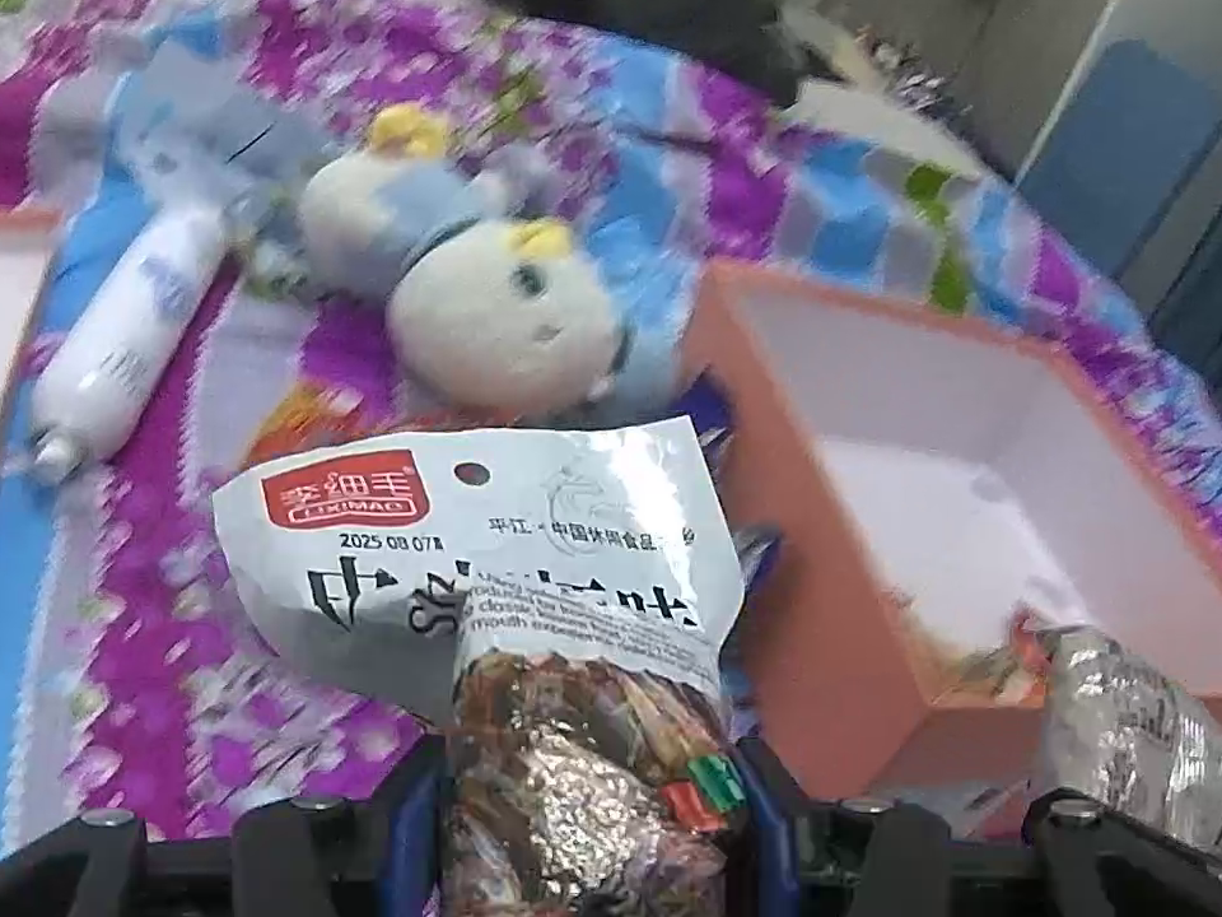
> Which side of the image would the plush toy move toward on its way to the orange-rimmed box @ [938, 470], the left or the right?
right
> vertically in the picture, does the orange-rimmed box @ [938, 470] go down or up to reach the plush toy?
up
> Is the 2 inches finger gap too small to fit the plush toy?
yes
